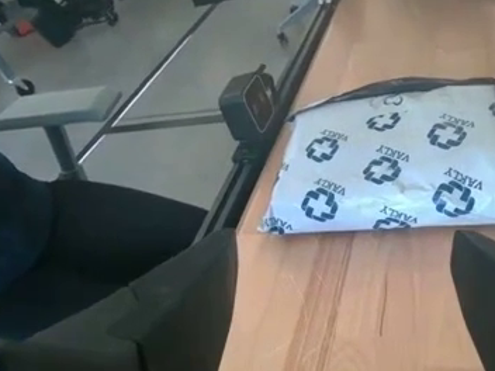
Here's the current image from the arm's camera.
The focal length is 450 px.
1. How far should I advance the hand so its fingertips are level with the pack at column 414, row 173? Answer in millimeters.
About 170 millimeters along the axis.
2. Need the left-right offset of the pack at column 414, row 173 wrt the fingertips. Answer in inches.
2.3 inches right to line up with the pack at column 414, row 173.
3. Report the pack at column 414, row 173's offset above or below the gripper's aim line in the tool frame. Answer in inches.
The up/down move of the end effector in its own frame that lines it up with the pack at column 414, row 173 is 1.6 inches down.
